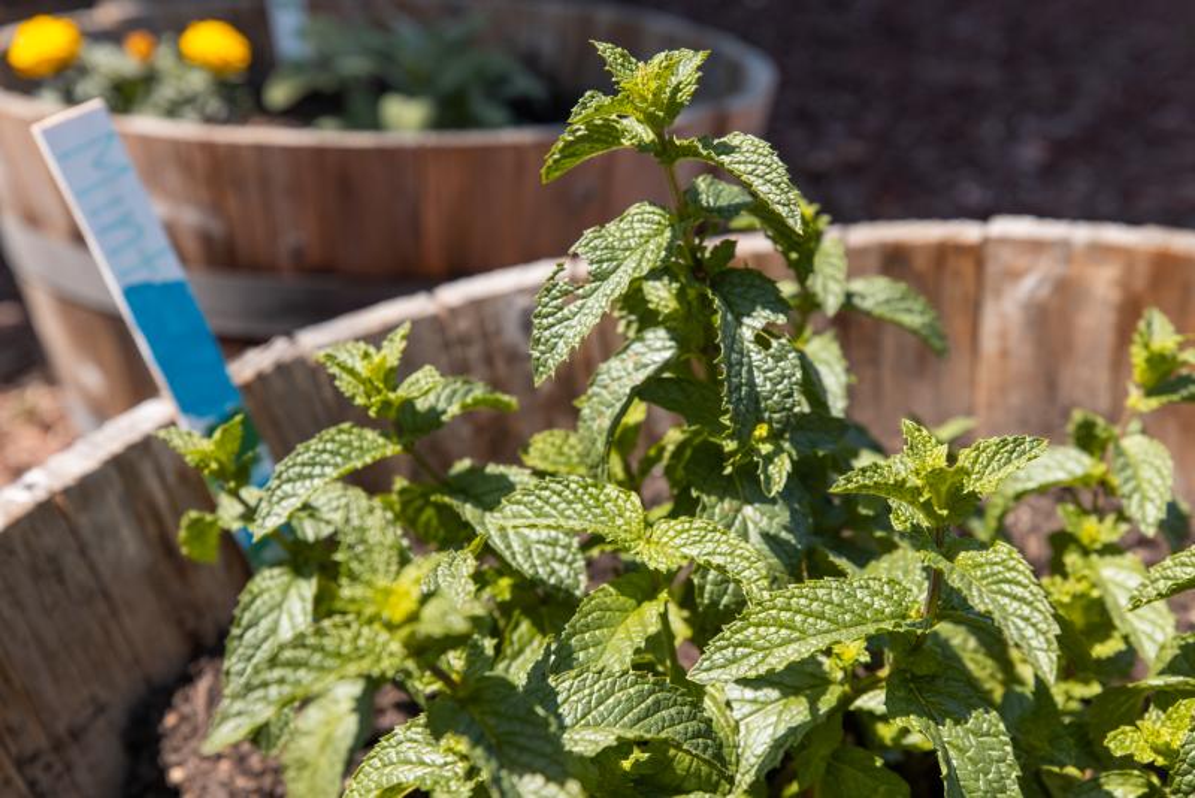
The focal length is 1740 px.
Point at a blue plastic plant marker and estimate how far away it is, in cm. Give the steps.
Position in the image: (145, 275)
Opposite edges: (64, 114), (262, 558)
Span in the image = √((262 − 64)² + (558 − 114)²) = 486 px
Physical span ≈ 15.4 cm
Distance = focal length × physical span ÷ span in the image = 1740 × 15.4 ÷ 486 = 55.1 cm
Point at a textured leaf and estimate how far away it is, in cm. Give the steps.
Position in the image: (802, 626)
Opposite edges: (689, 674), (907, 591)
Span in the image = √((907 − 689)² + (674 − 591)²) = 233 px
Physical span ≈ 5.8 cm
Distance = focal length × physical span ÷ span in the image = 1740 × 5.8 ÷ 233 = 43.3 cm
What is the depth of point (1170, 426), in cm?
71.0
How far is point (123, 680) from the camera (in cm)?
59.6
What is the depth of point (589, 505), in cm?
46.2
